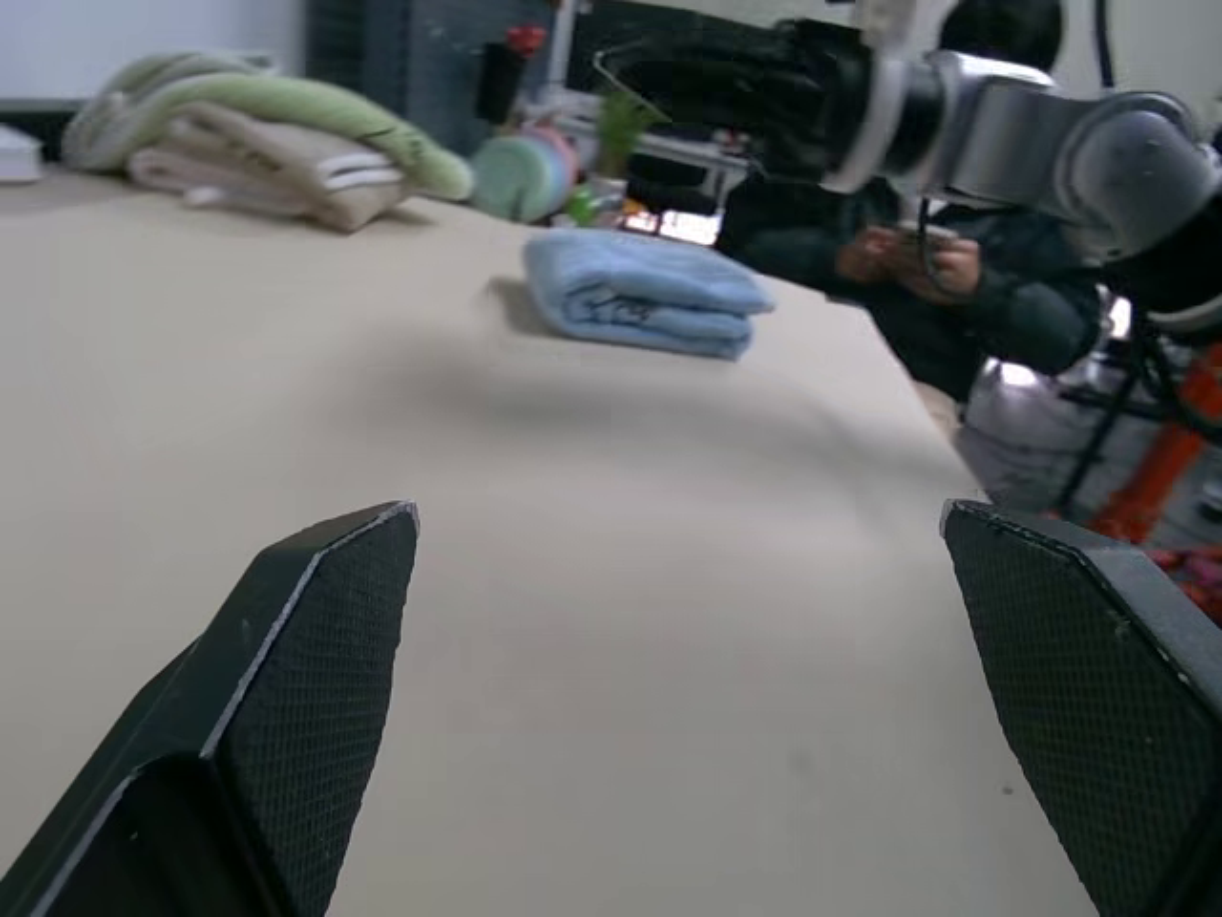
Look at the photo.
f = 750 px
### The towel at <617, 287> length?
0.156 m

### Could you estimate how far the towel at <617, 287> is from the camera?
0.464 m

